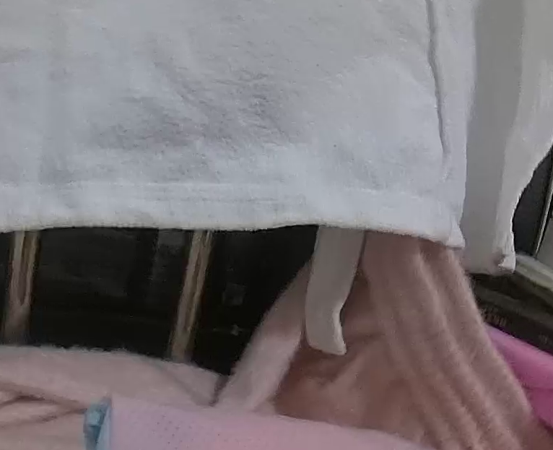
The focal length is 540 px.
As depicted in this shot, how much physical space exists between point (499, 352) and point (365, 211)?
14.0cm

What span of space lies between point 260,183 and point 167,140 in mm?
56

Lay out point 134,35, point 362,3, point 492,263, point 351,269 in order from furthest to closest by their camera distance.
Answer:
point 492,263, point 351,269, point 362,3, point 134,35

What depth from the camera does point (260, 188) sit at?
0.968ft

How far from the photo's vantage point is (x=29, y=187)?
28.2 centimetres

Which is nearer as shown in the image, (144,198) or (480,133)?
(144,198)

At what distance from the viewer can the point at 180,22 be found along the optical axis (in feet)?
0.982

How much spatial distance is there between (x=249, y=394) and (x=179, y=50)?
23.1 centimetres

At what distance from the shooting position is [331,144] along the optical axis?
30.9 cm

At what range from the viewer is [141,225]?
282 mm

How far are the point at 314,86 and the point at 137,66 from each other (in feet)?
0.332

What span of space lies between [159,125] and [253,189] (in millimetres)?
63

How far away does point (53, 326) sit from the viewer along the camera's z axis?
0.371 m

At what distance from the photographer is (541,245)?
0.531 metres

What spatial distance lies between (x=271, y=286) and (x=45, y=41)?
0.244 metres

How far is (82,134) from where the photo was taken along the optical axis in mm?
287

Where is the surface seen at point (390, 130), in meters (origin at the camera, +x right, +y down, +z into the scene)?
(0.070, -0.060, 0.323)

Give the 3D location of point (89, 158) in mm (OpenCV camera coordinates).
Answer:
(-101, -40, 286)

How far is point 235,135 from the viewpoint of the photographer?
0.297 meters

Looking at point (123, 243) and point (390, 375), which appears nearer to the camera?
point (390, 375)

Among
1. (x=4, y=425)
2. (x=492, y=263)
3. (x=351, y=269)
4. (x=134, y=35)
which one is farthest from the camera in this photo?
(x=492, y=263)

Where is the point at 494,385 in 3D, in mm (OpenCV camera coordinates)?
(145, 94, 318)
